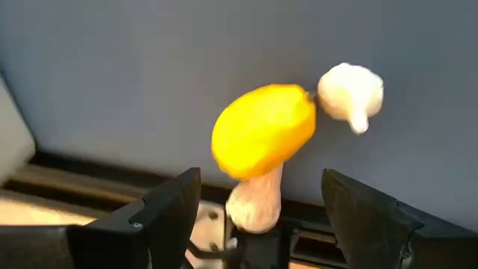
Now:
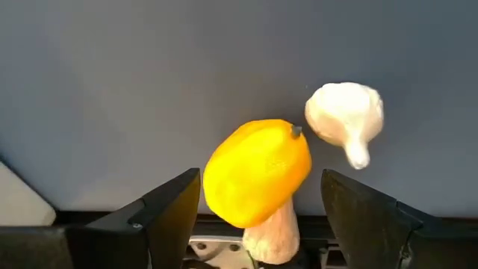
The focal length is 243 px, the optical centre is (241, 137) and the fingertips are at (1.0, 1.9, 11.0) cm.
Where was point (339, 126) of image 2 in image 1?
[347, 99]
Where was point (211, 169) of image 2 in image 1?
[224, 118]
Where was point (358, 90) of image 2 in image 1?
[367, 72]
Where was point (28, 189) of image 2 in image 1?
[17, 115]
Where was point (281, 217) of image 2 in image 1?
[270, 184]
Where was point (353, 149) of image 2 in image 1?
[356, 117]
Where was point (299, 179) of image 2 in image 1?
[303, 139]
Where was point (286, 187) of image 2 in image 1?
[291, 143]
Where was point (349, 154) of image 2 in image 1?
[352, 120]
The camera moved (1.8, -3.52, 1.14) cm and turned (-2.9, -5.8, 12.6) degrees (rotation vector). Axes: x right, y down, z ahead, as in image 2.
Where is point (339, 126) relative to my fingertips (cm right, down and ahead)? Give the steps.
Same point in image 1: (347, 99)
Lens distortion: small
Without the rotation = (347, 99) rotated by (2.9, 5.8, -12.6) degrees = (366, 58)
Parallax in y = 58 - 126 = -68 px
Pixels from centre = 58 - 137 = -79 px
Depth = (focal length × move down - pixels from centre × move ahead) / parallax = (243 × (-3.52) - (-79) × 1.14) / (-68) = (-855.36 - (-90.06)) / (-68) = -765.3 / (-68) = 11.3 cm
Right of the camera = (x - centre x) × depth / focal length = (339 - 241) × 11.3 / 243 = 4.6 cm
Down from the camera = (y - centre y) × depth / focal length = (126 - 137) × 11.3 / 243 = -0.5 cm
Offset = (right, down, depth) - fingertips = (4.6, -0.5, 11.3) - (1.0, 1.9, 11.0) = (3.6, -2.4, 0.3) cm
Between the fingers? no
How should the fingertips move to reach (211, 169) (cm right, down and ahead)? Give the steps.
Same point in image 1: (224, 118)
Lens distortion: small
Without the rotation = (224, 118) rotated by (2.9, 5.8, -12.6) degrees = (243, 107)
Parallax in y = 107 - 169 = -62 px
Pixels from centre = 107 - 137 = -30 px
Depth = (focal length × move down - pixels from centre × move ahead) / parallax = (243 × (-3.52) - (-30) × 1.14) / (-62) = (-855.36 - (-34.2)) / (-62) = -821.16 / (-62) = 13.2 cm
Right of the camera = (x - centre x) × depth / focal length = (211 - 241) × 13.2 / 243 = -1.6 cm
Down from the camera = (y - centre y) × depth / focal length = (169 - 137) × 13.2 / 243 = 1.7 cm
Offset = (right, down, depth) - fingertips = (-1.6, 1.7, 13.2) - (1.0, 1.9, 11.0) = (-2.6, -0.2, 2.2) cm
Between the fingers? no
